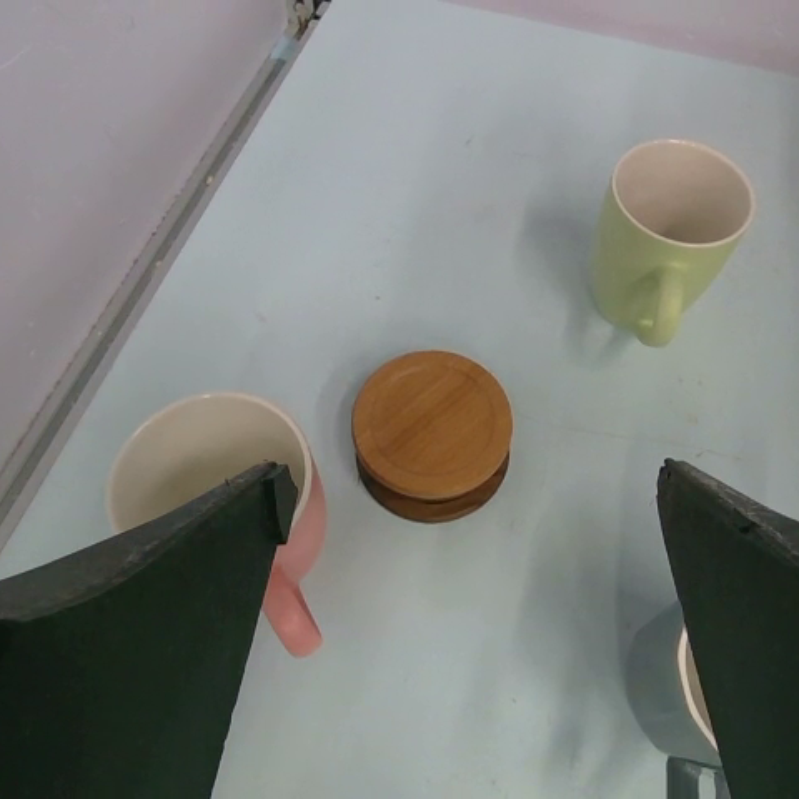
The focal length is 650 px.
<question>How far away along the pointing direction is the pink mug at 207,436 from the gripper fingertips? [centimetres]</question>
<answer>9.7 cm</answer>
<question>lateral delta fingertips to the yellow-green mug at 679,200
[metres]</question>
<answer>Right by 0.129 m</answer>
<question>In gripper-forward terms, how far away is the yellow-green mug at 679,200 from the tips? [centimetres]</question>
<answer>27.1 cm</answer>
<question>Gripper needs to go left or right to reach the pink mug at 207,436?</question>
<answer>Left</answer>
